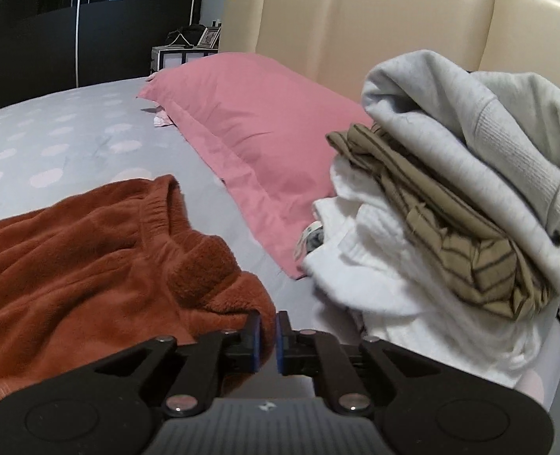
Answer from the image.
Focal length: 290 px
which farther the surface at (170,185) or the trousers at (77,250) ... The surface at (170,185)
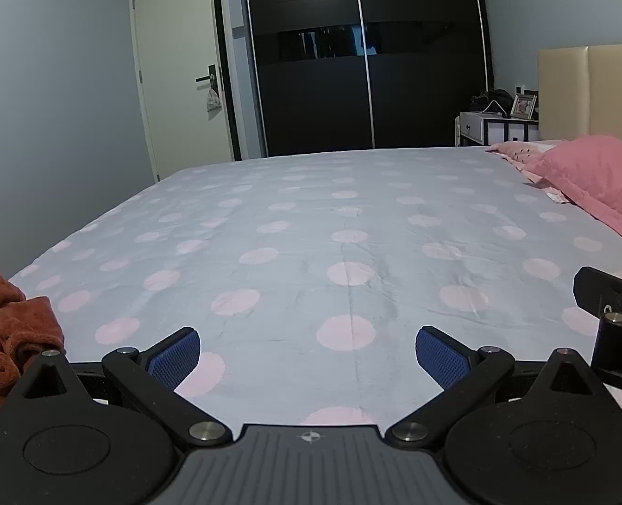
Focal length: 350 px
which farther the surface at (414,66) or the bed at (345,226) ... The surface at (414,66)
